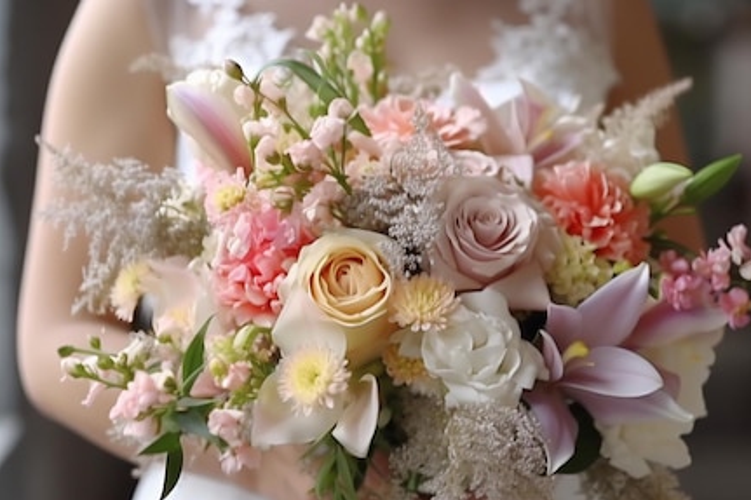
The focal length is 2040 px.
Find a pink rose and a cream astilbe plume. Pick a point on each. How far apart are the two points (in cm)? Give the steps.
Pink rose: at (493, 241), depth ~ 102.7 cm
Cream astilbe plume: at (122, 216), depth ~ 103.1 cm
Offset in the image plane ~ 18.8 cm
Depth offset = 103.1 - 102.7 = 0.4 cm
Distance = sqrt(offset in the image plane**2 + depth offset**2) = sqrt(18.8**2 + 0.4**2) = 18.8 cm
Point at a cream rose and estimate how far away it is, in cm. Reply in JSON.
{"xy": [347, 288], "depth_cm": 100.5}
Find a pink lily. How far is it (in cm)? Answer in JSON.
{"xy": [598, 366], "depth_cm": 104.3}
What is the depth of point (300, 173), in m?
1.025
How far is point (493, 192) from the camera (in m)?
1.047
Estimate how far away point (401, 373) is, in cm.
102.3
